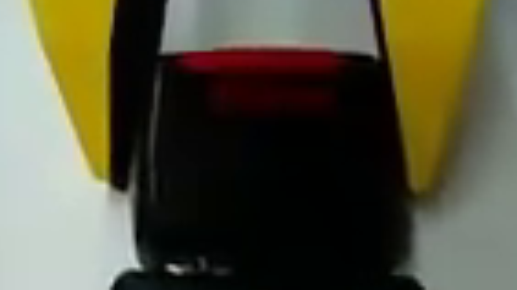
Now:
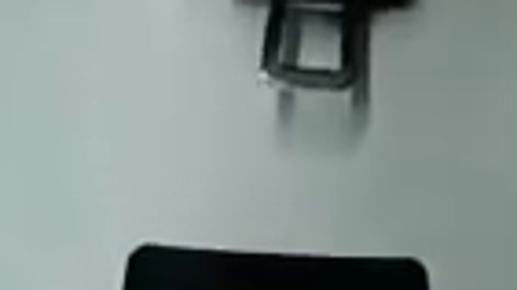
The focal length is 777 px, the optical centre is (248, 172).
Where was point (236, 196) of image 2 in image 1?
out of view
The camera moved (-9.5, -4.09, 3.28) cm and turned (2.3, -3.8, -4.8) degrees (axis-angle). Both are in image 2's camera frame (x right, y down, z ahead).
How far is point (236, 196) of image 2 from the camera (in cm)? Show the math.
Same point in image 1: out of view, so can't triangulate
Depth by eye ≈ 16.7 cm
